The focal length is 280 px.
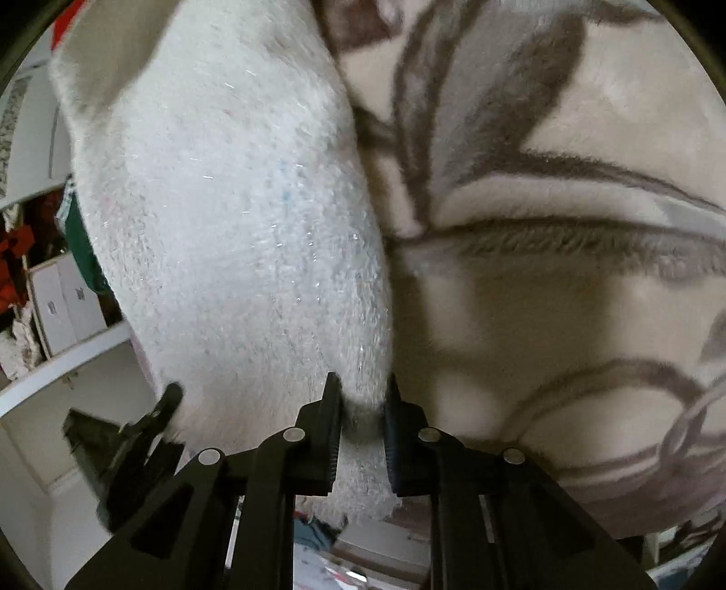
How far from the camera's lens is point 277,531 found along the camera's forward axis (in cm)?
4.1

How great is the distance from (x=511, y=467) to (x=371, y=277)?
7.8 cm

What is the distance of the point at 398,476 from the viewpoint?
6.3 cm

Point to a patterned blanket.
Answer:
(567, 191)

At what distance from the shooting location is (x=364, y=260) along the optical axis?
0.101 meters

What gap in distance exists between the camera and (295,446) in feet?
0.225

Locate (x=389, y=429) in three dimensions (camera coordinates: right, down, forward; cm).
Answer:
(0.8, 3.7, 7.9)

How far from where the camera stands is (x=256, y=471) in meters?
0.057

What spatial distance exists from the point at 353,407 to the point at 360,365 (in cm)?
1.7

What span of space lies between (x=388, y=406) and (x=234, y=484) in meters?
0.056

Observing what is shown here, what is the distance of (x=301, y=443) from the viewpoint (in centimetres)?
7.0

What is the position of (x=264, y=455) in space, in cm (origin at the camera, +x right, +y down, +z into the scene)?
(-2.7, 3.9, 6.3)

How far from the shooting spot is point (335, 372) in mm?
110

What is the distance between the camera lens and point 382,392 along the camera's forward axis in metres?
0.100
